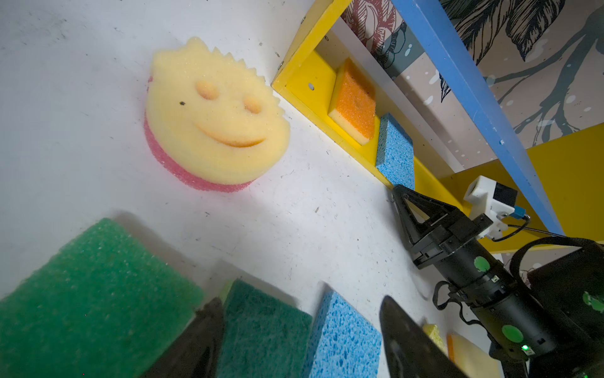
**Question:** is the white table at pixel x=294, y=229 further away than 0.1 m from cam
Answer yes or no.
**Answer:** yes

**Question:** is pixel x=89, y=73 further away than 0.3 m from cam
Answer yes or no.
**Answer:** no

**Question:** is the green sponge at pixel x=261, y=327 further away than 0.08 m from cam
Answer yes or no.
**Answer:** yes

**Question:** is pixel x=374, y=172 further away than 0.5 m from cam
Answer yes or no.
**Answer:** no

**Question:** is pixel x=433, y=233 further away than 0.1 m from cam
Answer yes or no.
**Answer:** yes

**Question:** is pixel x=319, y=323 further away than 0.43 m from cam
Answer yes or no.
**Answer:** no

